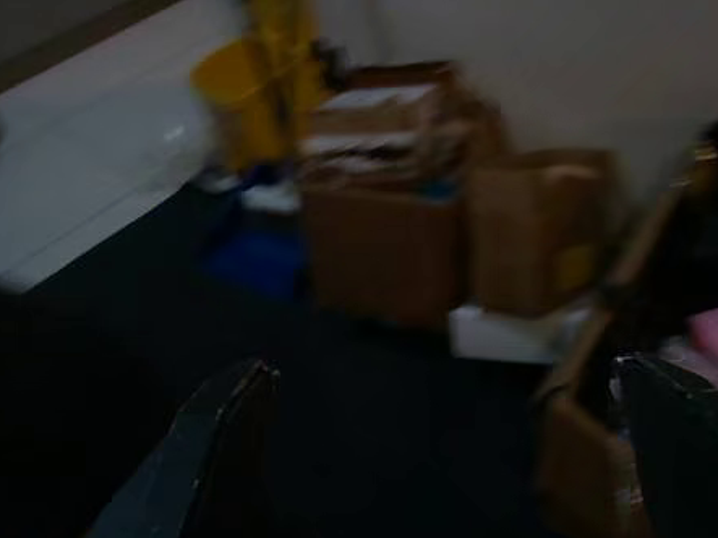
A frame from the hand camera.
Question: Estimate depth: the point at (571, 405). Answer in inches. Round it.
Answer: 25 inches

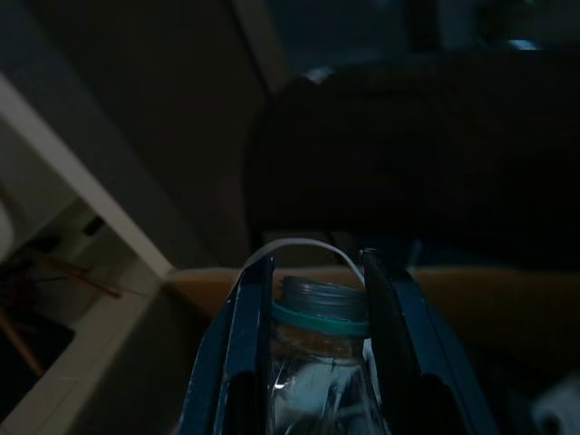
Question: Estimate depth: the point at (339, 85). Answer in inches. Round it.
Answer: 14 inches

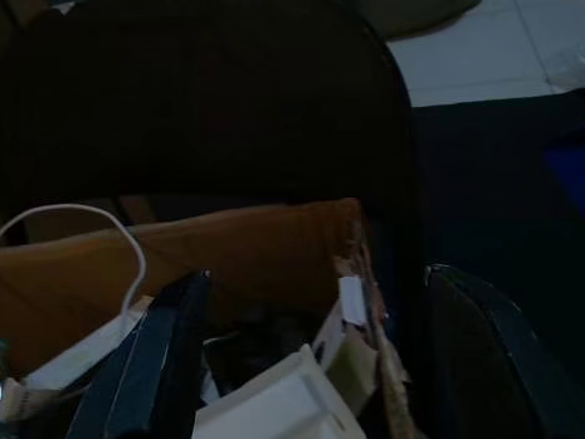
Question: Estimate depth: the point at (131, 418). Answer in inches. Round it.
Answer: 3 inches

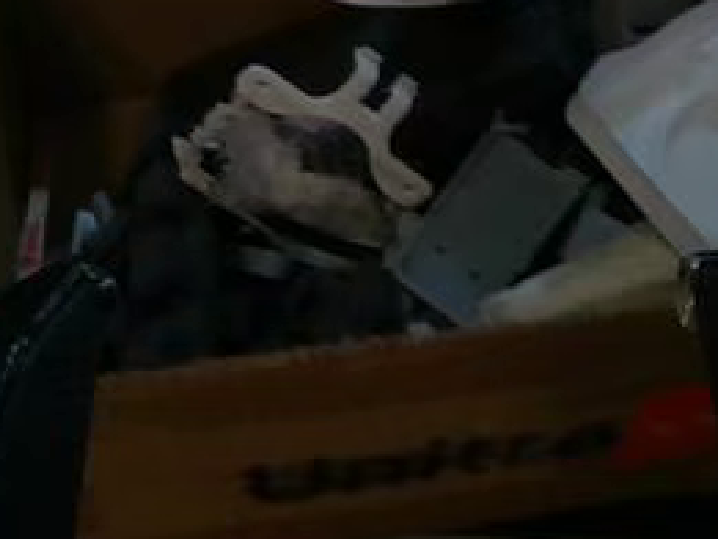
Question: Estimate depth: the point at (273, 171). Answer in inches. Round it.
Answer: 20 inches

